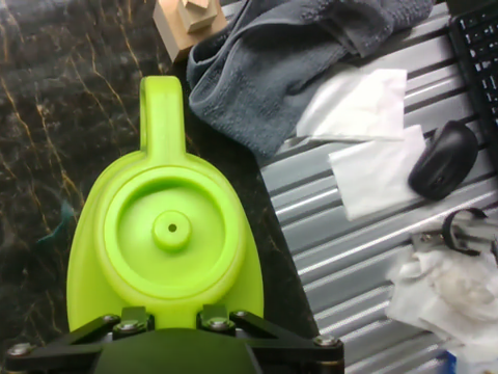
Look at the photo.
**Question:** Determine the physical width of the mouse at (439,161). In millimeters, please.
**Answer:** Looks like 59 mm.

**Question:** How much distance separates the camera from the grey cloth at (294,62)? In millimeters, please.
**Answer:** Maybe 532 mm.

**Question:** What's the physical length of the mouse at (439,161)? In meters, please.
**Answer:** Probably 0.104 m.

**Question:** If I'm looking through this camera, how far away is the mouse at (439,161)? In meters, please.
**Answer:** Estimated at 0.578 m.

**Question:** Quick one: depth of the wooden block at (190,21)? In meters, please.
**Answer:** Estimated at 0.471 m.

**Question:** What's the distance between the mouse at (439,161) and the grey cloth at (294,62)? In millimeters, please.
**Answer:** That's roughly 223 mm.

